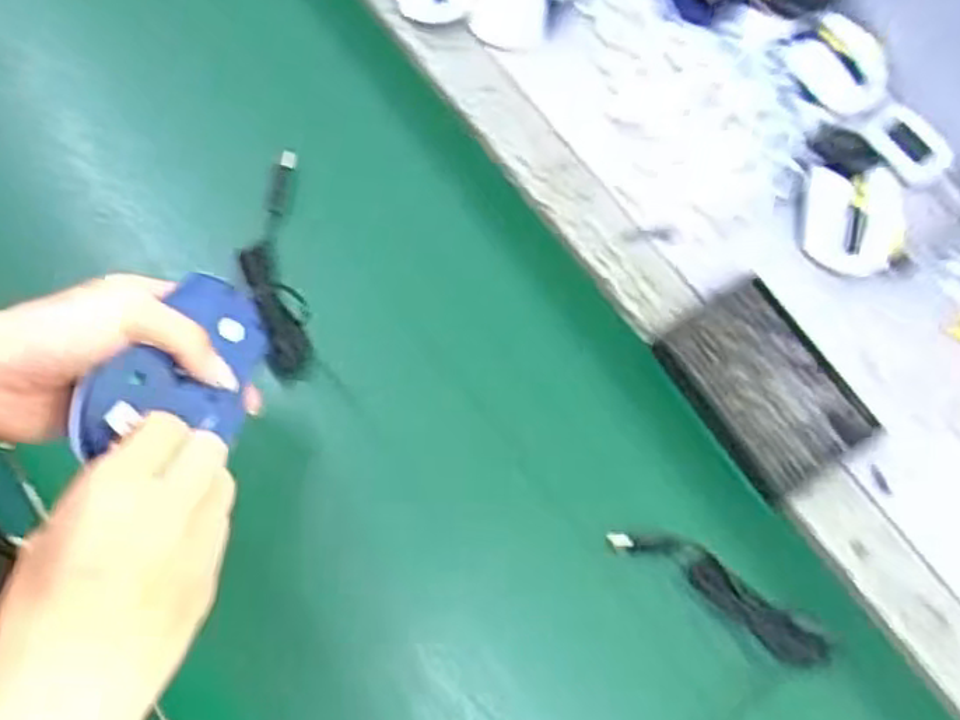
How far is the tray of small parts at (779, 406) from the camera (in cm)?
60.3
